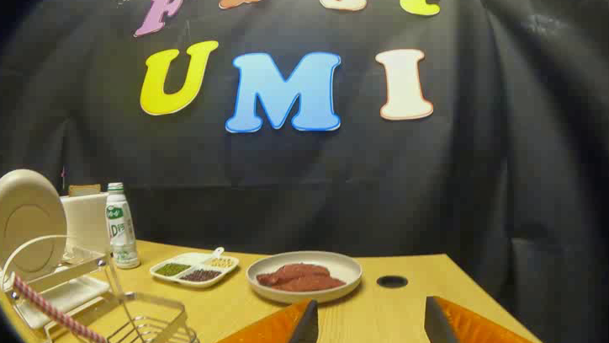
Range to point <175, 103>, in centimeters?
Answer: Estimated at 84.1 cm.
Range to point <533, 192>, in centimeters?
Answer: Estimated at 51.9 cm.
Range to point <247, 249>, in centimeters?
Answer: Estimated at 75.1 cm.
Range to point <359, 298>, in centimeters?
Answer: Estimated at 32.9 cm.
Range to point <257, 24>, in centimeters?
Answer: Estimated at 86.7 cm.
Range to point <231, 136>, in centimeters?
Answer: Estimated at 80.6 cm.
